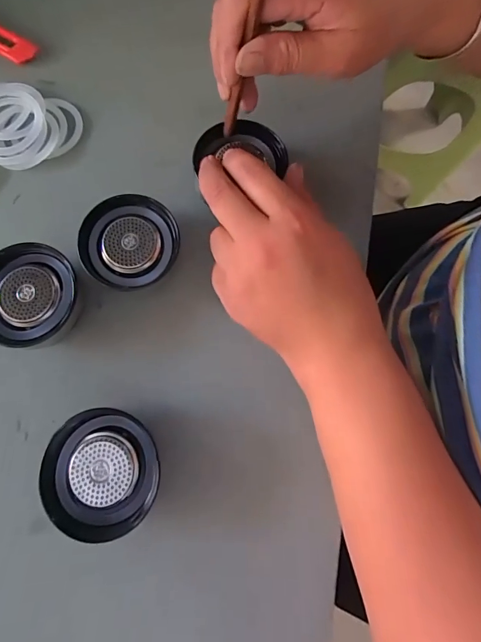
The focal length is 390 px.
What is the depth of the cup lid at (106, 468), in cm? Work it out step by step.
Edges: (99, 408), (99, 543)
Actual span ~ 8.2 cm
Span in pixels = 543 - 408 = 135 px
Distance from the camera = focal length * actual span / span in pixels = 390 * 8.2 / 135 = 23.7 cm
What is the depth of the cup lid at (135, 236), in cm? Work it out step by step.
Edges: (77, 242), (180, 242)
Actual span ~ 7.4 cm
Span in pixels = 180 - 77 = 103 px
Distance from the camera = focal length * actual span / span in pixels = 390 * 7.4 / 103 = 28.0 cm
